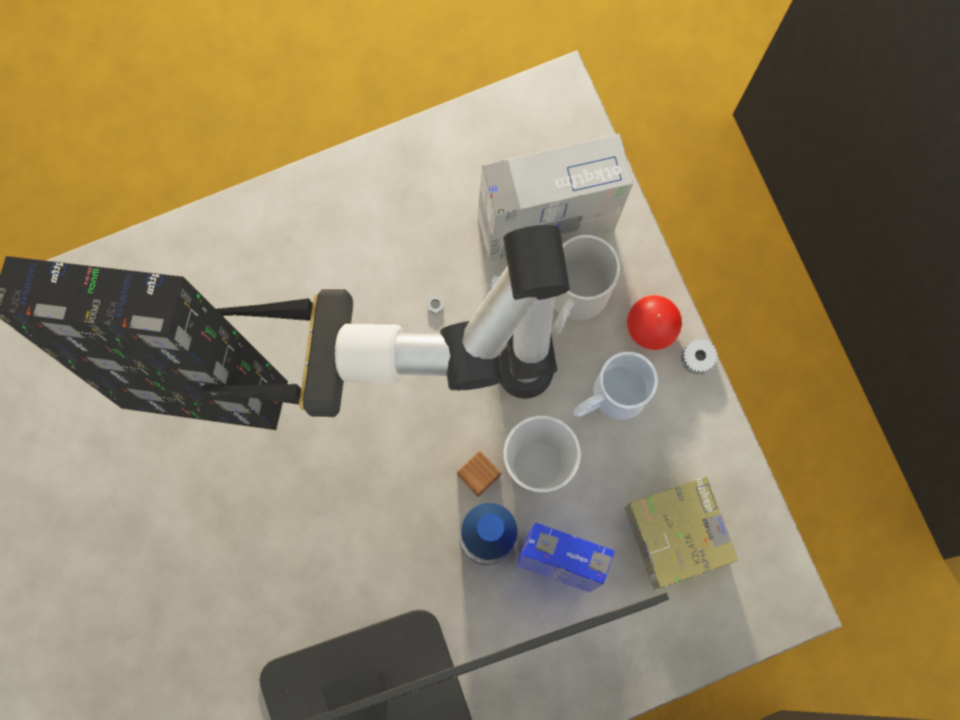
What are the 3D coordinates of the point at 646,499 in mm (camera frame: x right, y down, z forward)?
(194, 162, 1947)

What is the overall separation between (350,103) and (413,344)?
126.8cm

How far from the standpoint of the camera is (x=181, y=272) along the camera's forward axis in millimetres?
2042

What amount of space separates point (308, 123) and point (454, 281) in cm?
80.7

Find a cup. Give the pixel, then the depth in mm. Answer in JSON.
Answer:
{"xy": [542, 454], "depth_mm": 2008}

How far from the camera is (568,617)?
197.5 cm

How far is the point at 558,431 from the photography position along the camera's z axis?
194.5 cm

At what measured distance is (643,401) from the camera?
2.024 meters

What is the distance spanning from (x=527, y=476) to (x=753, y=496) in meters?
0.273

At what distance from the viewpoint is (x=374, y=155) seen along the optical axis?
207.8 centimetres

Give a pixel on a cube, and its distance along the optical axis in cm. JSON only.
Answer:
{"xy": [478, 473], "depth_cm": 196.8}

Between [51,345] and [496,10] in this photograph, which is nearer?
[51,345]

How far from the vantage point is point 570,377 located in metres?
2.031

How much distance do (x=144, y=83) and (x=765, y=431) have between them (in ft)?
3.821

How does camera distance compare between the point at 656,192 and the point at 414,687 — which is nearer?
the point at 414,687

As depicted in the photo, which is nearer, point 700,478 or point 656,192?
point 700,478

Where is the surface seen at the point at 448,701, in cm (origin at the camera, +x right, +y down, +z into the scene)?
(-3.7, 39.7, 194.3)

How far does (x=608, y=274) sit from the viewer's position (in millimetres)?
2023

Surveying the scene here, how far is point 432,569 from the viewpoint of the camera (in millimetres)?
1982
